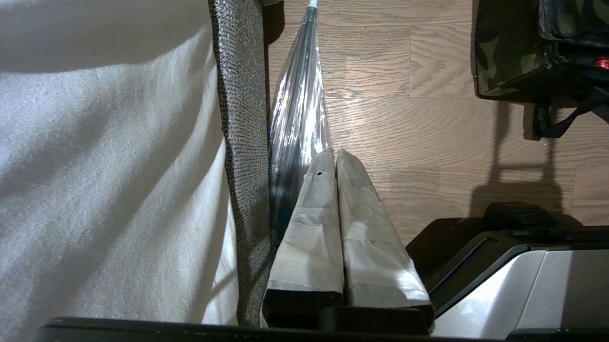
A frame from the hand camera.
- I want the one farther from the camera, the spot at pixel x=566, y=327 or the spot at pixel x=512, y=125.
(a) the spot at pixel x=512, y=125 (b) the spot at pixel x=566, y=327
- (a) the spot at pixel x=512, y=125
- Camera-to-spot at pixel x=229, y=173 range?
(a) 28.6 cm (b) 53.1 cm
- (a) 28.6 cm
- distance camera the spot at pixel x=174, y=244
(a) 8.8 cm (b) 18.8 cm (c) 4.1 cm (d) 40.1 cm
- (b) 18.8 cm
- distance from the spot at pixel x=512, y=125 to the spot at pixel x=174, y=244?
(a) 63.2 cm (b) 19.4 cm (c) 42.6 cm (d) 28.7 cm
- (a) 63.2 cm
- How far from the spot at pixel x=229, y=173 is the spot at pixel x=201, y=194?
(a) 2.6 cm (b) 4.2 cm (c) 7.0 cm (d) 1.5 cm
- (c) 7.0 cm
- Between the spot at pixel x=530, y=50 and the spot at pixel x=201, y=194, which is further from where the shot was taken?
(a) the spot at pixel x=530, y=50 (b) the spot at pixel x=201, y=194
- (a) the spot at pixel x=530, y=50
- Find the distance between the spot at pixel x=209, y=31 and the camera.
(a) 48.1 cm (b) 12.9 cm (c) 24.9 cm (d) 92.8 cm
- (c) 24.9 cm
